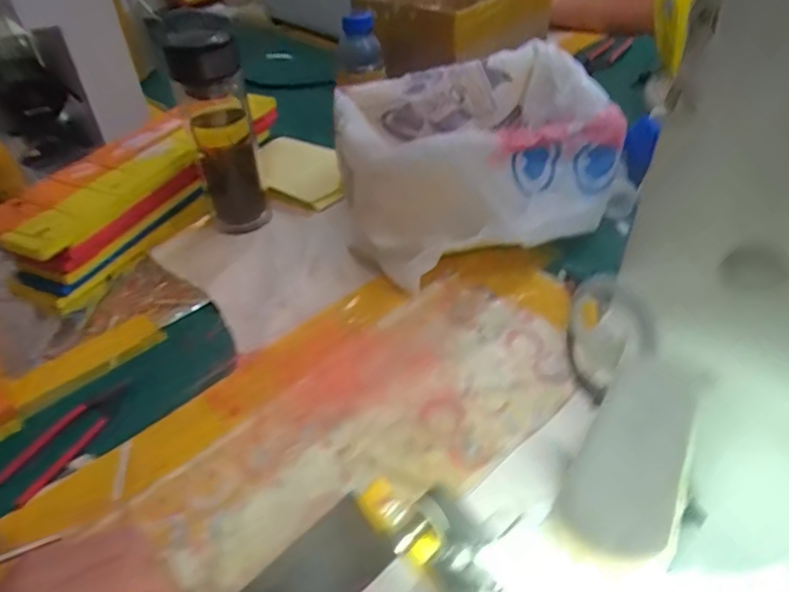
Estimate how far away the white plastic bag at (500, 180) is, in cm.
58.9
